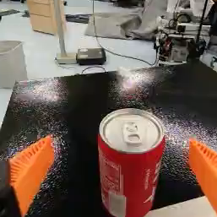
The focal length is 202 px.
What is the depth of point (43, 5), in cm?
313.8
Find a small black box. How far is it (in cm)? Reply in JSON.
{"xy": [90, 56], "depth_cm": 247.6}
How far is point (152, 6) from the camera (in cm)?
301.4
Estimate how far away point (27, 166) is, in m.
0.141
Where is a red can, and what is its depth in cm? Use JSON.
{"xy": [132, 174], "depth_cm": 16.4}
